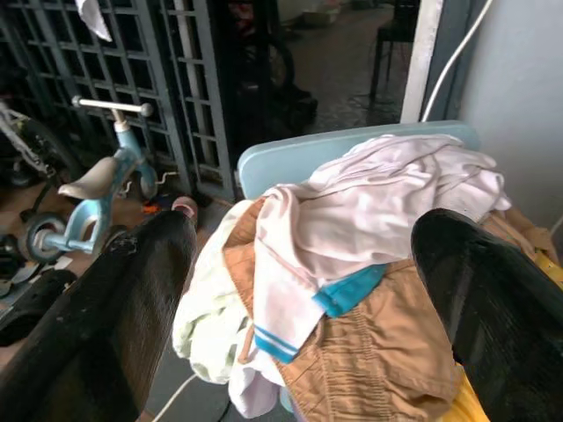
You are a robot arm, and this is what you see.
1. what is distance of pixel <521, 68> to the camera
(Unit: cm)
79.7 cm
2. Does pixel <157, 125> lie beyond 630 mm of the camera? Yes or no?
Yes
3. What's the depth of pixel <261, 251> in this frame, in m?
0.318 m
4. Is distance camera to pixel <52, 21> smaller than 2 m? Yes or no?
Yes
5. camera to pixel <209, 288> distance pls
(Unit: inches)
14.5 in
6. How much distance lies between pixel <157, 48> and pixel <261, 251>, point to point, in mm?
1062 mm
